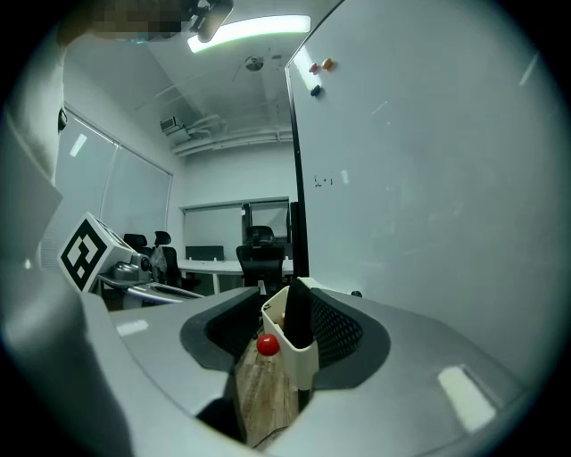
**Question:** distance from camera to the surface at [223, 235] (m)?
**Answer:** 2.24

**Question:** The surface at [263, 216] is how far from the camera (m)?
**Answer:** 2.33

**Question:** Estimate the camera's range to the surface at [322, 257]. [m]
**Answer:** 0.23

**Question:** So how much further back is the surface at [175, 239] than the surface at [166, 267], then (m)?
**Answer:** 0.70

